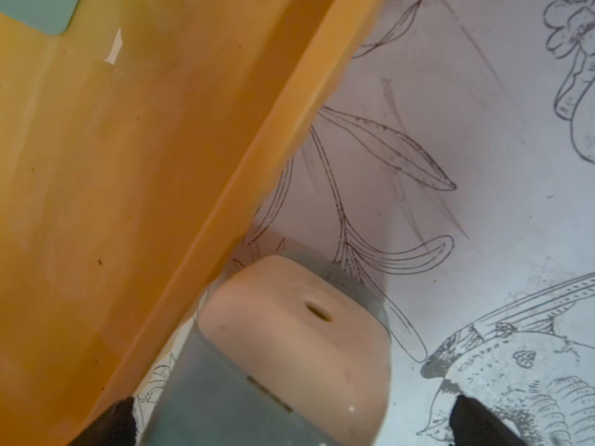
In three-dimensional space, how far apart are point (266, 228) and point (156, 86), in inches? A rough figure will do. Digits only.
3

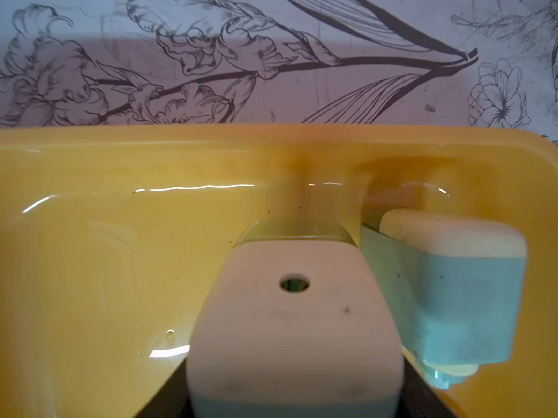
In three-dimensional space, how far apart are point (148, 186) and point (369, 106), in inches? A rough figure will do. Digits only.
7

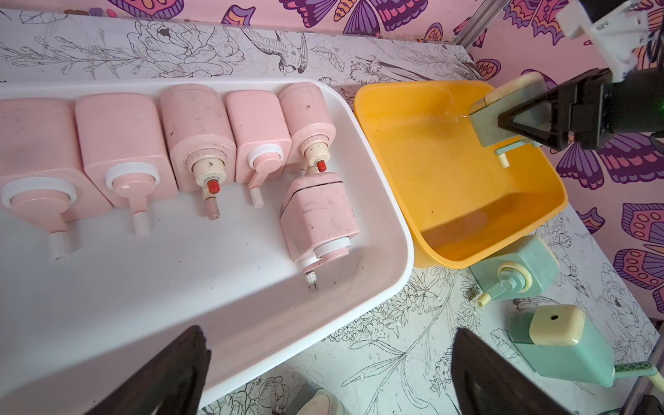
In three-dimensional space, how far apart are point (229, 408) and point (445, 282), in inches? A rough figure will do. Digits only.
11

